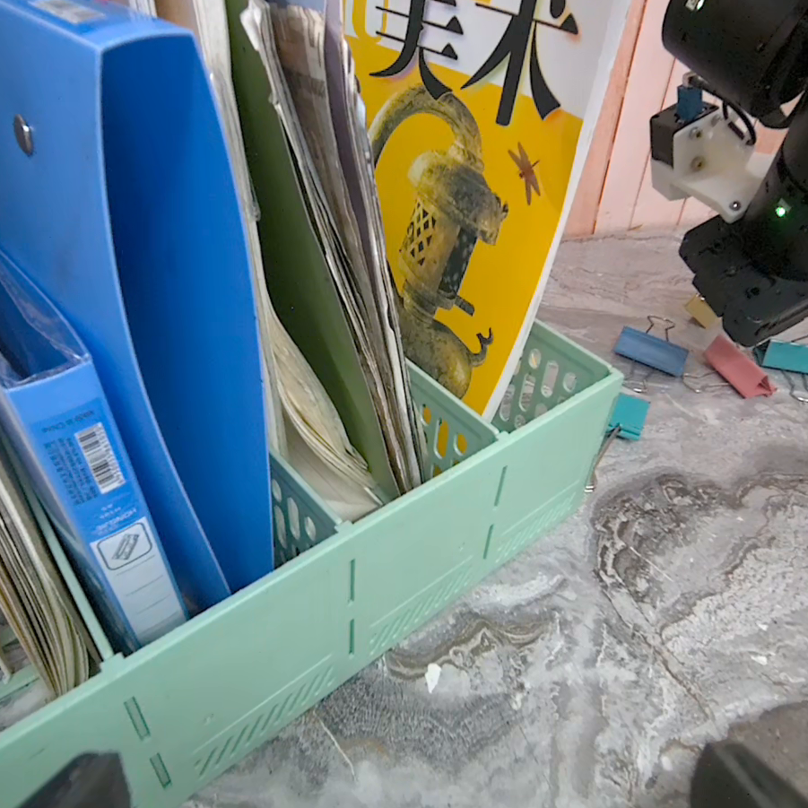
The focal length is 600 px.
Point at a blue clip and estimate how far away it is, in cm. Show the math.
Location: (648, 350)
Edge pixels: (618, 338), (685, 363)
Size in the image = sqrt((685 - 618)**2 + (363 - 338)**2) = 72 px
Actual size ~ 5.0 cm
Depth = focal length * actual size / size in the image = 600 * 5.0 / 72 = 41.7 cm
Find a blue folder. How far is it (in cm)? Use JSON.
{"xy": [50, 91], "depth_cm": 11.9}
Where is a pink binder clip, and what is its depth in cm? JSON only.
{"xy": [750, 372], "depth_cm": 43.2}
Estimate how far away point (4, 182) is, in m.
0.152
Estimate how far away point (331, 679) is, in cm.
25.0
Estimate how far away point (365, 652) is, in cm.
25.9
